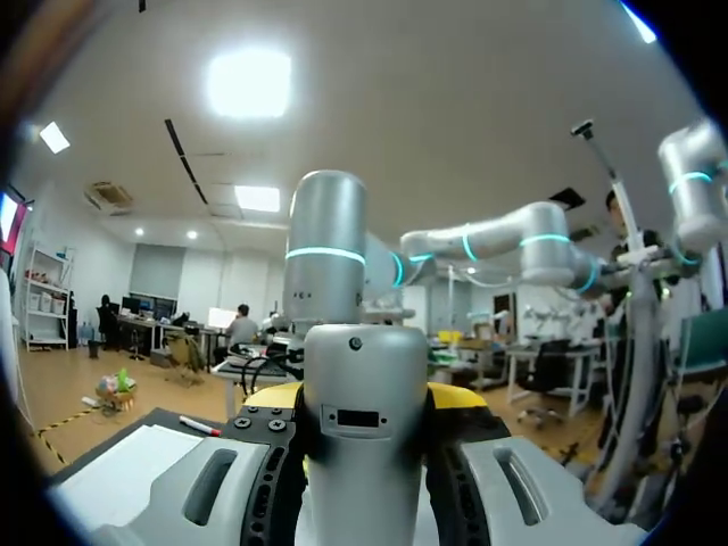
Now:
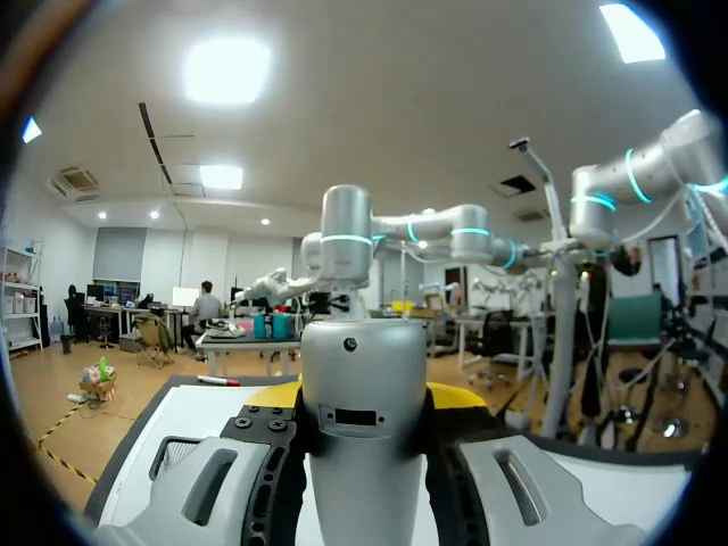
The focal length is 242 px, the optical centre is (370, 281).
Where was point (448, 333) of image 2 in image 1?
[496, 365]
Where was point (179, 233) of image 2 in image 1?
[218, 255]
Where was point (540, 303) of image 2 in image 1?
[593, 329]
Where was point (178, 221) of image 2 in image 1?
[216, 242]
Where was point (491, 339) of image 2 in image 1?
[545, 372]
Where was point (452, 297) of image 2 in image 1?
[501, 326]
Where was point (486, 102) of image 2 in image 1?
[527, 105]
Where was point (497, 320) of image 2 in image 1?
[551, 350]
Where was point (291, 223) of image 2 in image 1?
hidden
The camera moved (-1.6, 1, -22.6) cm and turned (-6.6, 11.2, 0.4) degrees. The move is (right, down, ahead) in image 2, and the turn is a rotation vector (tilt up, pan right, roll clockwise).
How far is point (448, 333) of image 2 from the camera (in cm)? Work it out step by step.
In image 1: (496, 365)
Lens distortion: too large to triangulate
Estimated depth ≈ 463.5 cm
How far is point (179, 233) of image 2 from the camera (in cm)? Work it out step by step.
In image 1: (218, 255)
Lens distortion: too large to triangulate
Estimated depth ≈ 388.5 cm
